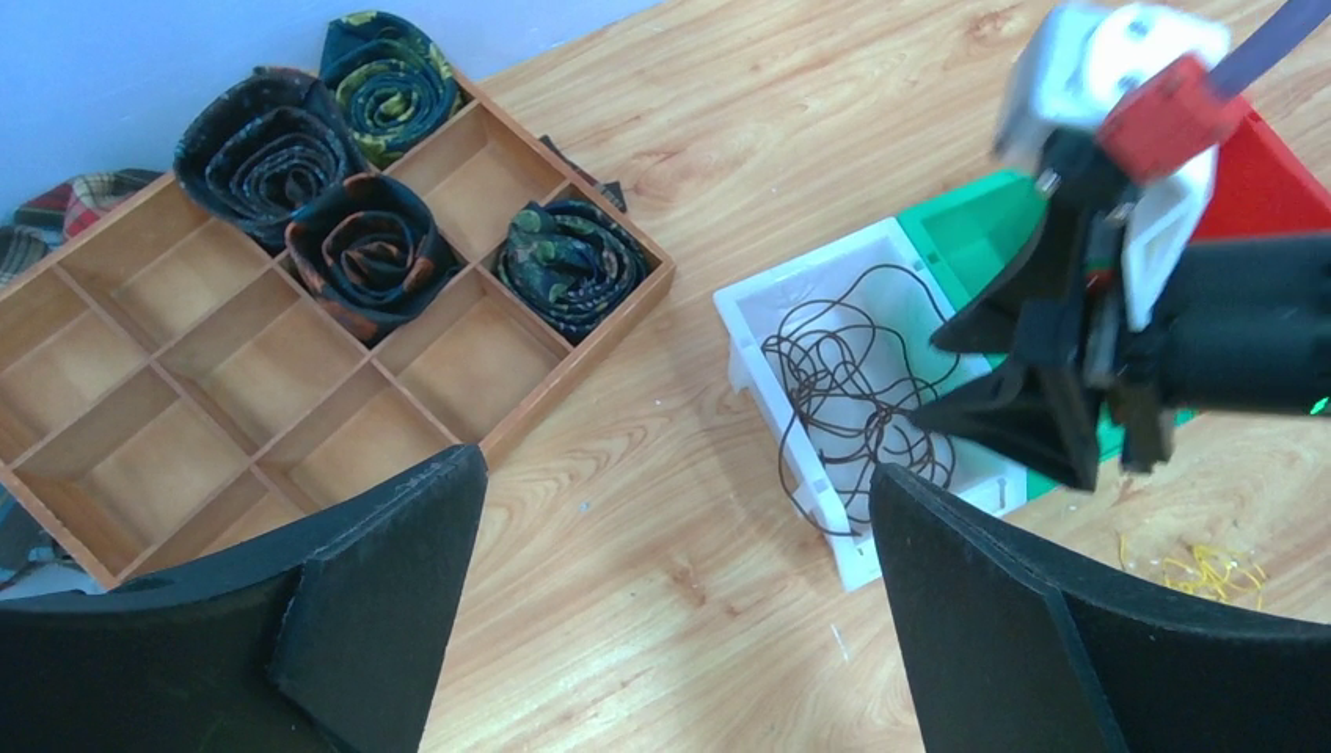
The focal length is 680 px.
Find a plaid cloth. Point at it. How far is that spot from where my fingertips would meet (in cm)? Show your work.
Where the fingertips would meet: at (674, 468), depth: about 14.9 cm
Plaid cloth: at (372, 254), depth: about 41.8 cm
Ahead = object depth - fingertip depth = 41.8 - 14.9 = 26.9 cm
Right of the fingertips: about -18.8 cm
Down from the fingertips: about -9.8 cm
Distance = sqrt(ahead^2 + right^2 + down^2) = sqrt(26.9^2 + (-18.8)^2 + (-9.8)^2) = 34.3 cm
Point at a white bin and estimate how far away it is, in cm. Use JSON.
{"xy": [815, 275], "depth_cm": 40.5}
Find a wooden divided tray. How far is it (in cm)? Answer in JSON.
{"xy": [206, 414], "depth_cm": 37.0}
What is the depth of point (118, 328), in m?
0.37
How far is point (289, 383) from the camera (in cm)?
42.3
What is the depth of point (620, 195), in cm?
49.4
